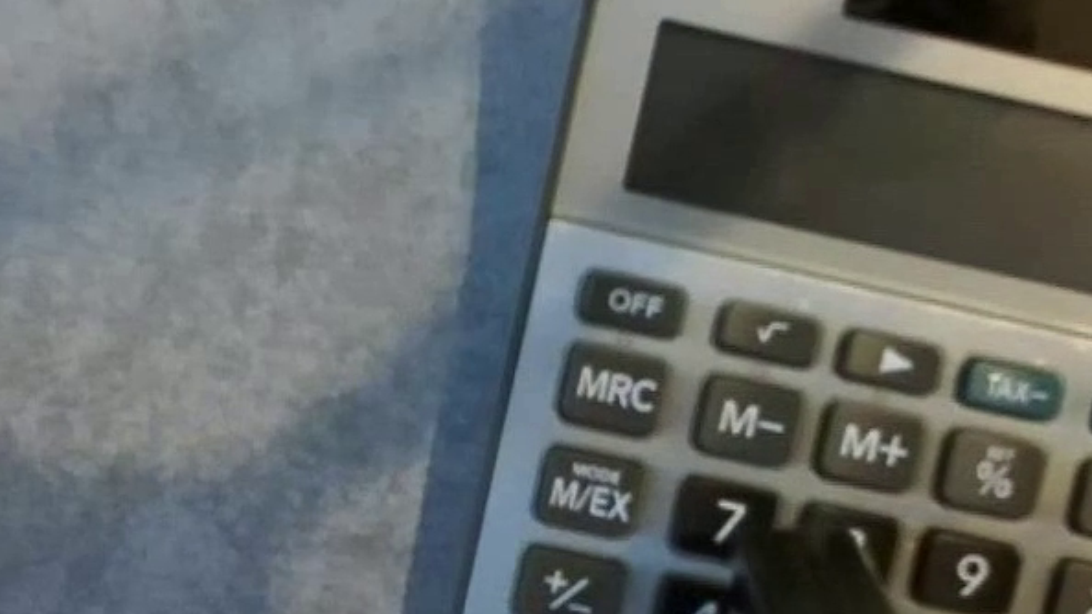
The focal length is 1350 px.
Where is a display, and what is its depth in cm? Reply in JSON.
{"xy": [793, 138], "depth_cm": 18.2}
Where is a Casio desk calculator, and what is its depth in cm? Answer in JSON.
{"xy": [956, 124], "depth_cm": 18.2}
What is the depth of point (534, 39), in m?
0.199
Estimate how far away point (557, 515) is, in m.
0.185
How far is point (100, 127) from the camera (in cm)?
19.8
